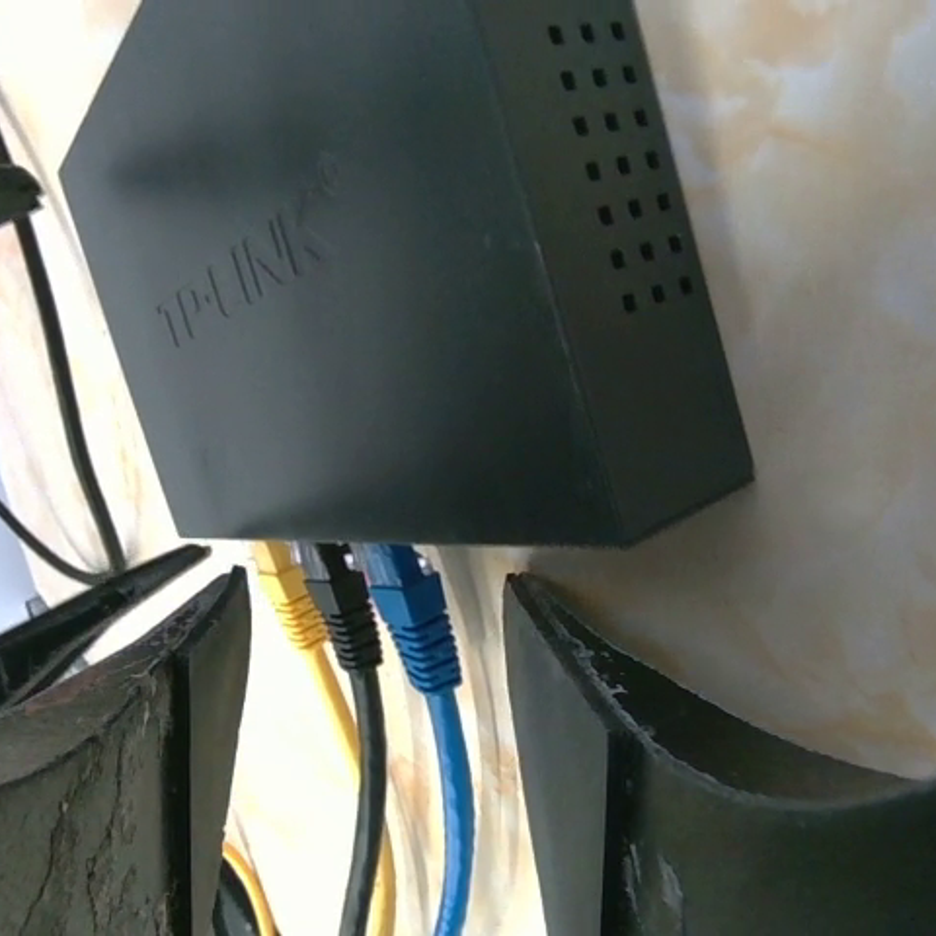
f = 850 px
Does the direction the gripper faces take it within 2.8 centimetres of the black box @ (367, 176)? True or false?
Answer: false
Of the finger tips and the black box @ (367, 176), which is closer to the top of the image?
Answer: the black box @ (367, 176)
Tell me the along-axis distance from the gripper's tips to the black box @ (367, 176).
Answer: 1.9 centimetres
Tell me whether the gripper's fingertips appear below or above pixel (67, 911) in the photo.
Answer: above
